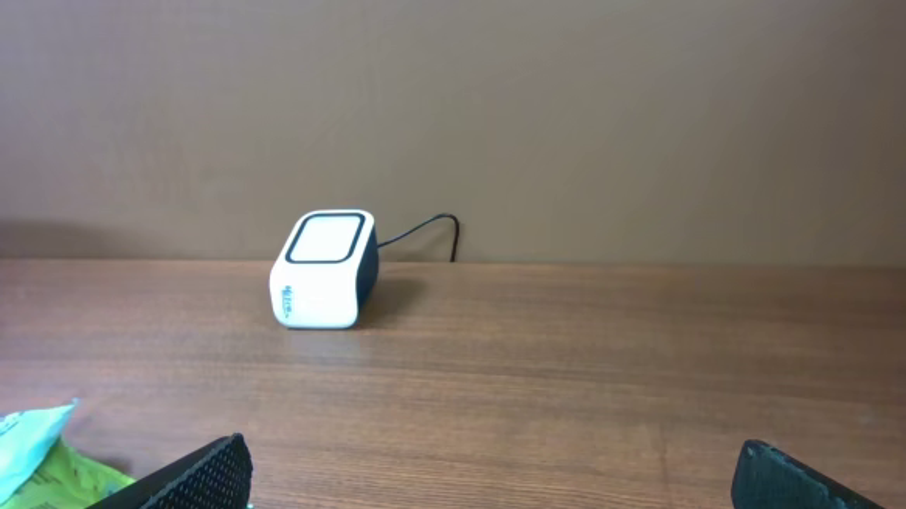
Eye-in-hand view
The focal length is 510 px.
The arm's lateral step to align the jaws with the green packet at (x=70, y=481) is 26.0 cm to the left.
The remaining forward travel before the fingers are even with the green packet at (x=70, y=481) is 15.3 cm.
